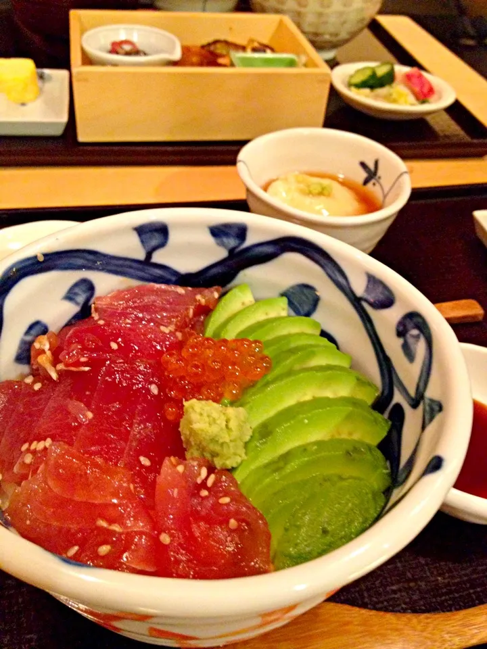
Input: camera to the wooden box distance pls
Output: 18.7 inches
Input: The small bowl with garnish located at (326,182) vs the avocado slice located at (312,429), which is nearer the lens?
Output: the avocado slice
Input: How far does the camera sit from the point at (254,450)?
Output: 10.9 inches
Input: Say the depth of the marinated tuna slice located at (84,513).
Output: 9.9 inches
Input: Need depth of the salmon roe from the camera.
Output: 11.4 inches
